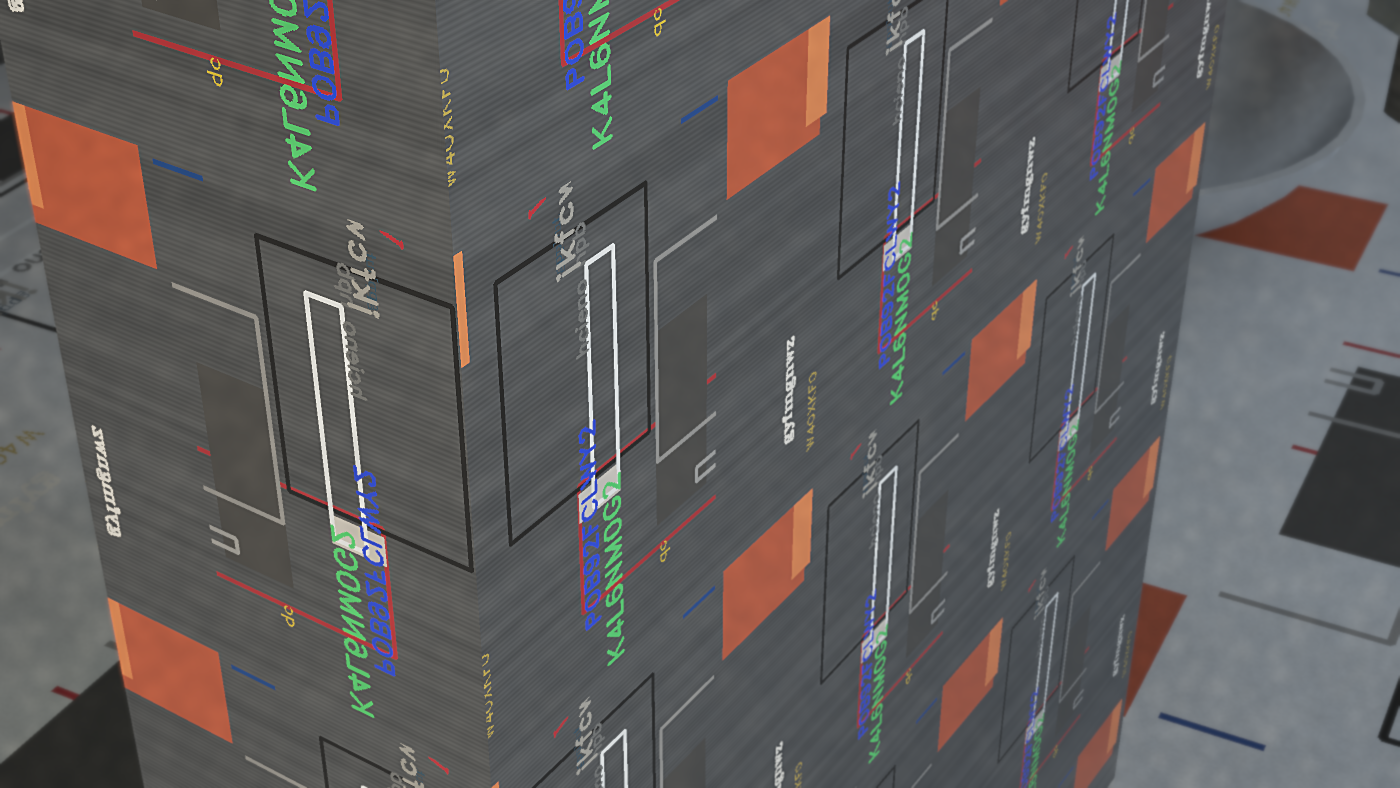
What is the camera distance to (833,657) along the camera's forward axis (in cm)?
27.6

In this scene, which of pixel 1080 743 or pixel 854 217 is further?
pixel 1080 743

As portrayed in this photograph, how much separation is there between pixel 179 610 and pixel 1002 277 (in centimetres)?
11.9

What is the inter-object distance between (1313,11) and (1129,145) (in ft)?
1.54

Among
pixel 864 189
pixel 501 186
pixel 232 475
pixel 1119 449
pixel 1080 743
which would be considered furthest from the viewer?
pixel 1080 743

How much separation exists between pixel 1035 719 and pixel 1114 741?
0.06m

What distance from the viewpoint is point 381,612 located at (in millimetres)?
208

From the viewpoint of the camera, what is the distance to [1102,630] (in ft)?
1.24

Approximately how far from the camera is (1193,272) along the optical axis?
589 millimetres

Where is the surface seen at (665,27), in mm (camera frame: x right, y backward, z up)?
(-3, -195, 34)

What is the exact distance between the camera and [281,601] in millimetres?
217

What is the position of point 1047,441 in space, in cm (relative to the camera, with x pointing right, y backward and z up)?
(5.3, -32.2, -0.7)

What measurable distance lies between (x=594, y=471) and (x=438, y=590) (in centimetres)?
2.0

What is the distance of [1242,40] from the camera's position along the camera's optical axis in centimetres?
65.3

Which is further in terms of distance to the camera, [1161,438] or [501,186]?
[1161,438]

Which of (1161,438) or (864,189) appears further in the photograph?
(1161,438)

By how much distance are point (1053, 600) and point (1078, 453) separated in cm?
2.8

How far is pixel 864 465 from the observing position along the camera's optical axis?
0.870ft

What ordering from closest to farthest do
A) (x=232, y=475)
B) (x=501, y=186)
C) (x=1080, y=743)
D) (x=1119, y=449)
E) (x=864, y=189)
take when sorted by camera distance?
(x=501, y=186) → (x=232, y=475) → (x=864, y=189) → (x=1119, y=449) → (x=1080, y=743)

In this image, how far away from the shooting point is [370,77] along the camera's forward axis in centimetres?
17.4

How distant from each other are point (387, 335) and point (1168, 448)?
0.36m

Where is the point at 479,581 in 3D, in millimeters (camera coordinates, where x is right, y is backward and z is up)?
(-21, -197, -17)

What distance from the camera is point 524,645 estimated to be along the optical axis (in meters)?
0.21
